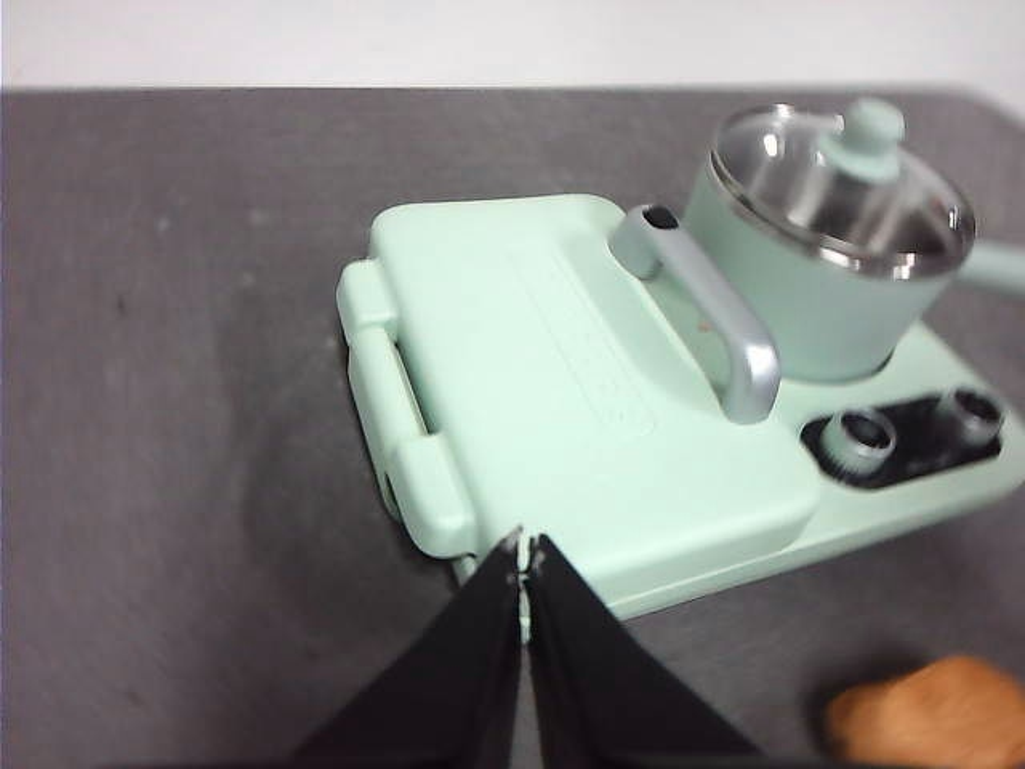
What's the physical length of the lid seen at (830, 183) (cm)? 15.4
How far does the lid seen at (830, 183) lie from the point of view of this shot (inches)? 16.2
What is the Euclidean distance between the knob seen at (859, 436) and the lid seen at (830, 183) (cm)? 14.4
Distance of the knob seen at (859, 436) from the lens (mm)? 382
